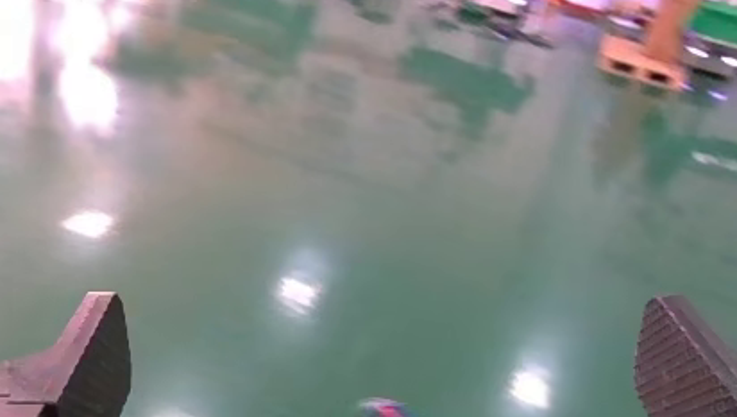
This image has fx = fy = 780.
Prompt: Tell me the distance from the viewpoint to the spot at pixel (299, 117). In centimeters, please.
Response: 361.3

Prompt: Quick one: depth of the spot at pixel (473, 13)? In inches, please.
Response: 231.9

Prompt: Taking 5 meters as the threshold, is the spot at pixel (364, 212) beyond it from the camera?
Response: no

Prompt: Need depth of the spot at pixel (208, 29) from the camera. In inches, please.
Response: 172.5

